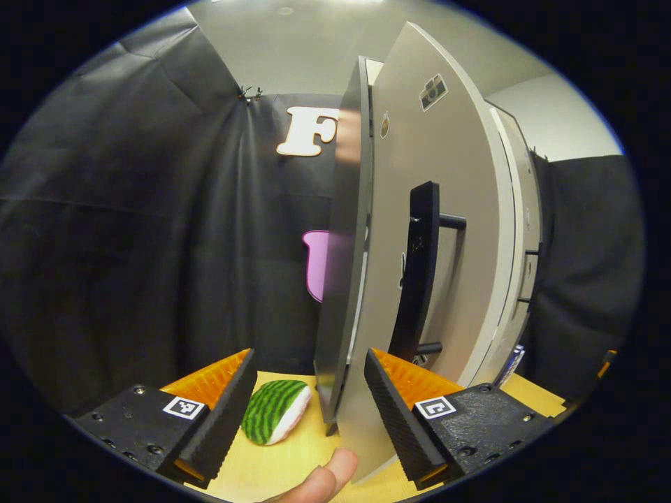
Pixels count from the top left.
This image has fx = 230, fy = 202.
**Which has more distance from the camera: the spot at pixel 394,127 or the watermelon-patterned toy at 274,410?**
the watermelon-patterned toy at 274,410

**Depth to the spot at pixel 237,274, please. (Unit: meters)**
~0.819 meters

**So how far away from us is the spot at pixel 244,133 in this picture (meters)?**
~0.835 meters

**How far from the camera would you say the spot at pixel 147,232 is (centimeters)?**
~35.5 centimeters

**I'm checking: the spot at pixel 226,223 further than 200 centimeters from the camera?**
no

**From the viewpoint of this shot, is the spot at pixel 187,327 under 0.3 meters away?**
no

